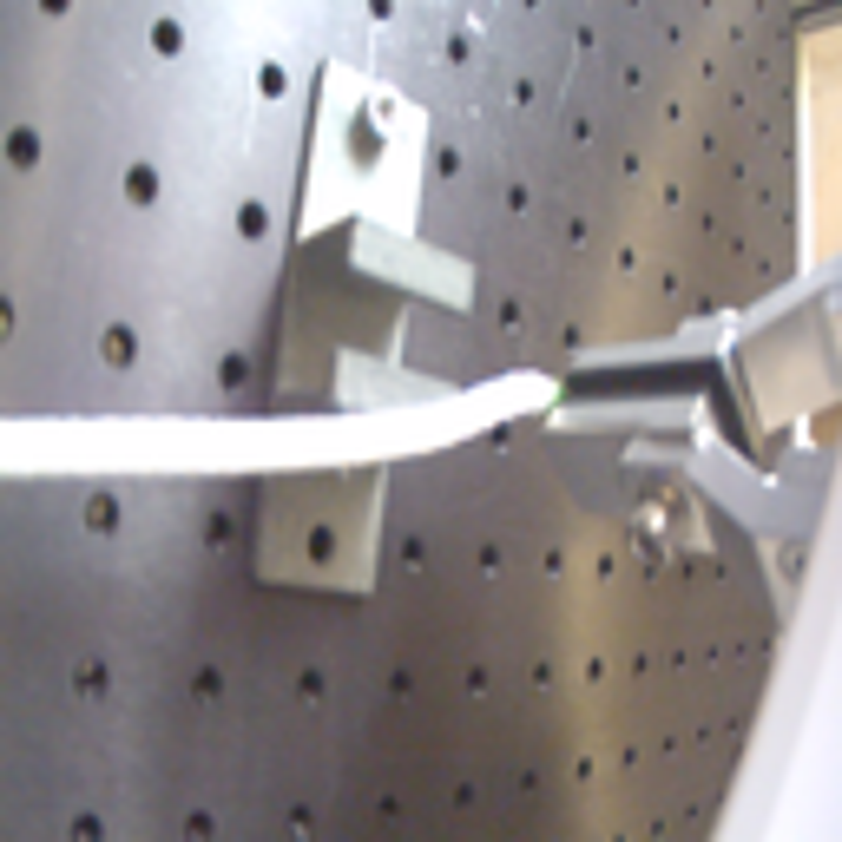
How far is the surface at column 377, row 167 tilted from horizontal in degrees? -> 1
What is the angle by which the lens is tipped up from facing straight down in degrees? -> 36
